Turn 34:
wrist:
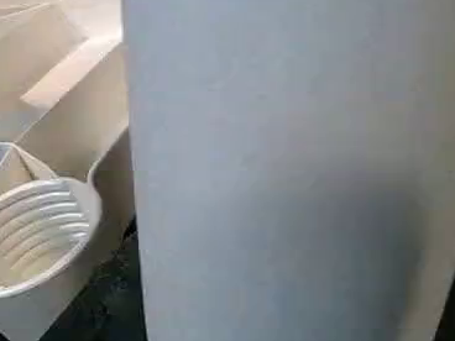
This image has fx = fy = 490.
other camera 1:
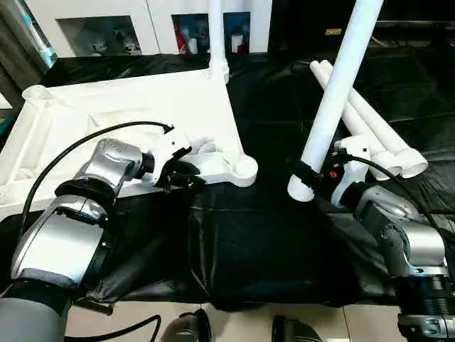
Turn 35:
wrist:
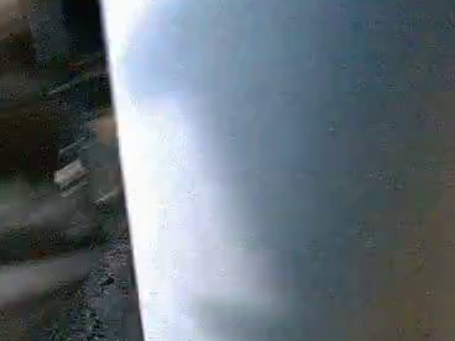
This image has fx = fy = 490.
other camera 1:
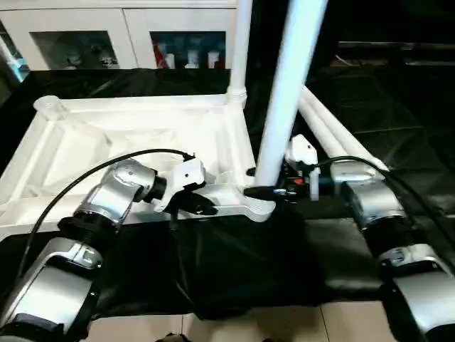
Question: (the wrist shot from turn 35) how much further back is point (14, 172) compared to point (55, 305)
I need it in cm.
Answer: about 4.5 centimeters

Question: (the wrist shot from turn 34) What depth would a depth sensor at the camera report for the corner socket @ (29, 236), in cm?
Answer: about 21.2 centimeters

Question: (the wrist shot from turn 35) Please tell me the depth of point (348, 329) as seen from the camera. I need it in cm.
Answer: about 5.3 centimeters

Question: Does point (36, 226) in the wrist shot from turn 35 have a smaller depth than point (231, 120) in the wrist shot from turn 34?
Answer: no

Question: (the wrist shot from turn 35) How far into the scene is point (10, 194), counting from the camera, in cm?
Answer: about 21.9 centimeters

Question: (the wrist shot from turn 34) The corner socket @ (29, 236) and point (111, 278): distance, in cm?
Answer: about 15.4 centimeters

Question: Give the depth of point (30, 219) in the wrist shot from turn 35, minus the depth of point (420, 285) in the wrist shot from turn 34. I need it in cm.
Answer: 15.4 centimeters

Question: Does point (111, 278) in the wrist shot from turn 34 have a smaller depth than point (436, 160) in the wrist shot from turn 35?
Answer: no

